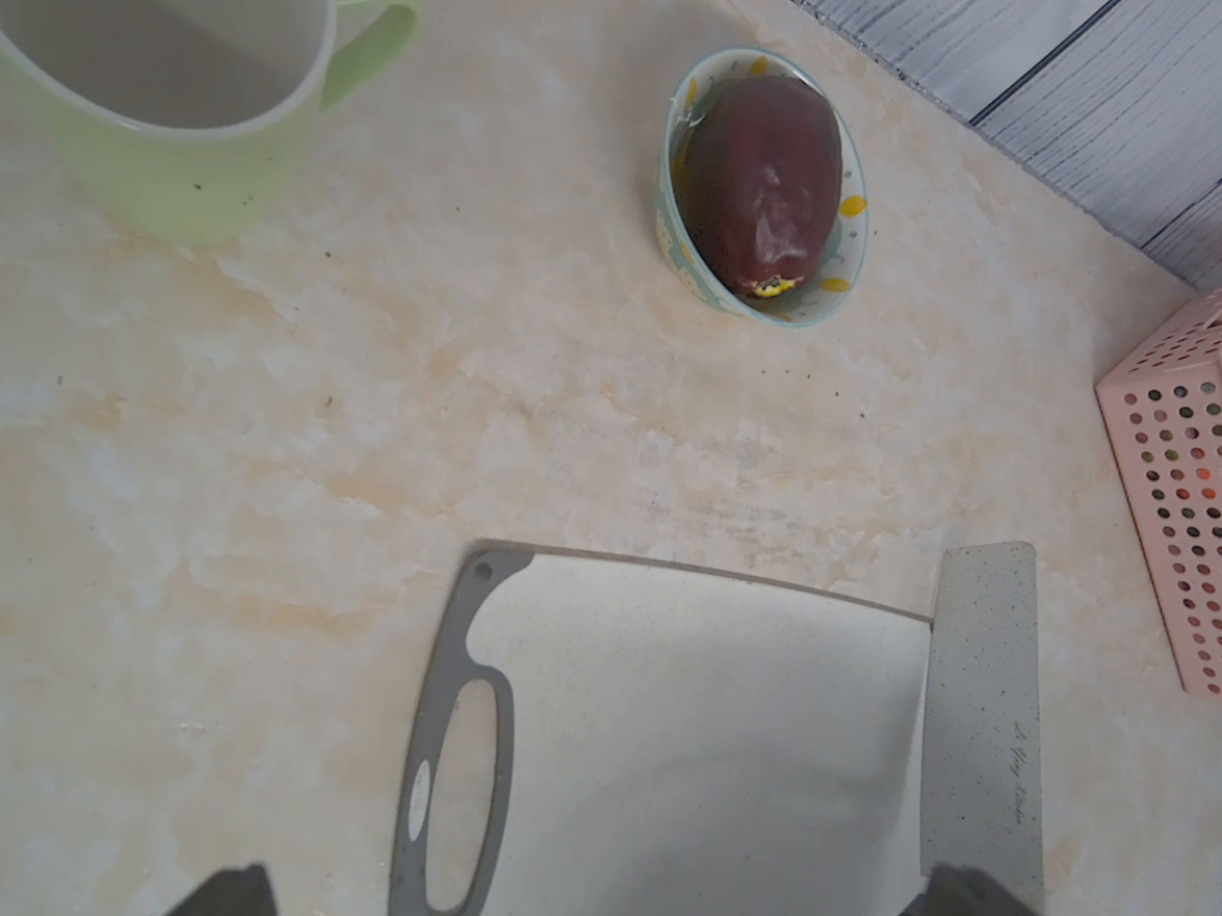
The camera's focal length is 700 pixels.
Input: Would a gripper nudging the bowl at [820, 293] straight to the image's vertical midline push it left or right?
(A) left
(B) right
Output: A
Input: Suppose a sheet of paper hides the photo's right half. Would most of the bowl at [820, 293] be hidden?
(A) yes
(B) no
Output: A
